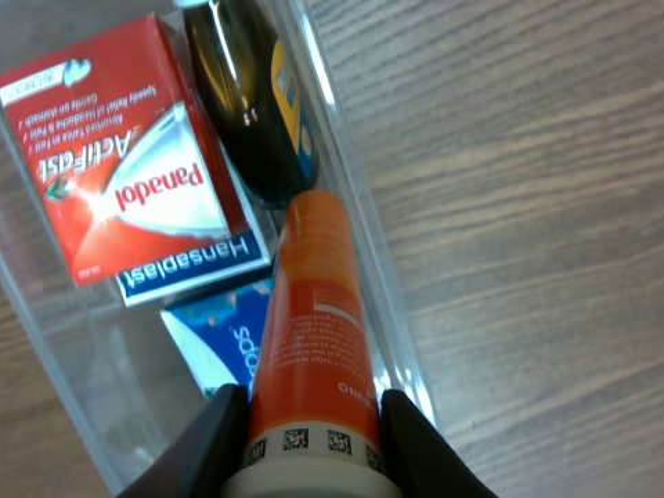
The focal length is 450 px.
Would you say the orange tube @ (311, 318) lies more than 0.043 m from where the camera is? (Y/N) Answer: Y
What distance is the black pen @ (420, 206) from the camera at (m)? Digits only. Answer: Black pen not visible
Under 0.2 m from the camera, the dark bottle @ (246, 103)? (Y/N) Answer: Y
